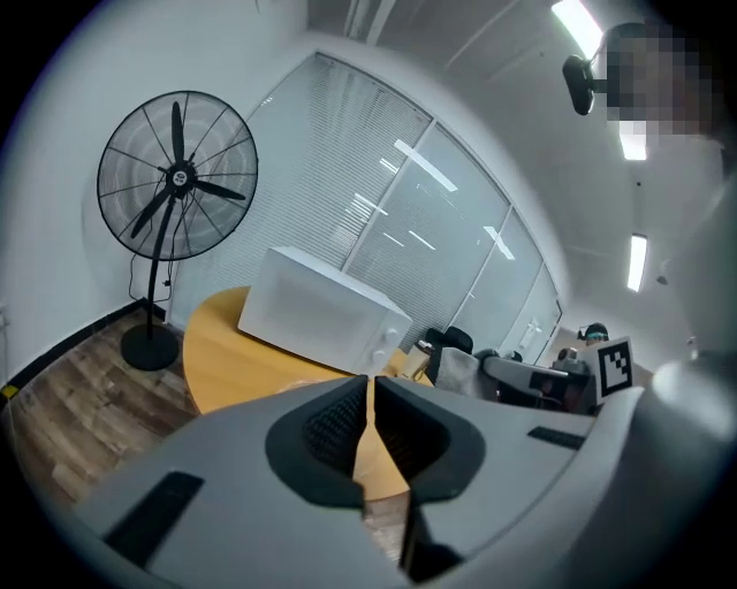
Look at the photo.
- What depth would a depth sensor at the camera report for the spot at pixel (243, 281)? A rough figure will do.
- 0.97 m.
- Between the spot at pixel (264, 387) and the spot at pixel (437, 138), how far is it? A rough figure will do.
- Somewhere around 1.76 m.
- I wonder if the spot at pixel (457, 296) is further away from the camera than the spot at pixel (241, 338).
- yes
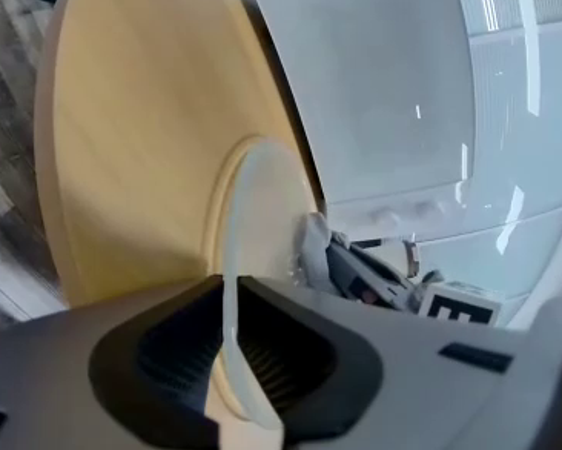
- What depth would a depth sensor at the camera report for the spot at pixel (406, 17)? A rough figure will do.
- 0.20 m.
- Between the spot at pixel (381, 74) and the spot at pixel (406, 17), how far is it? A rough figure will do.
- Somewhere around 0.08 m.
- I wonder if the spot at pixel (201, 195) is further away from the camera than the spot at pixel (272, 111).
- no
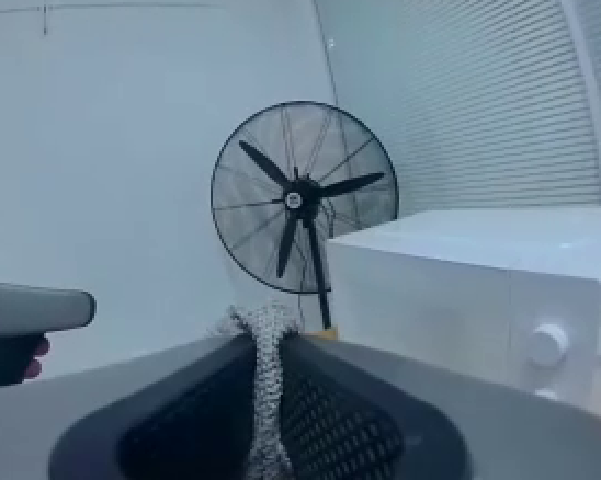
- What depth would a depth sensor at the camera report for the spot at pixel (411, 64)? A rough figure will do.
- 1.14 m.
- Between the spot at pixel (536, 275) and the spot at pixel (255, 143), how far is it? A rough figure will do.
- Somewhere around 1.16 m.
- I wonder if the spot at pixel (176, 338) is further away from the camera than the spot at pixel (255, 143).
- yes
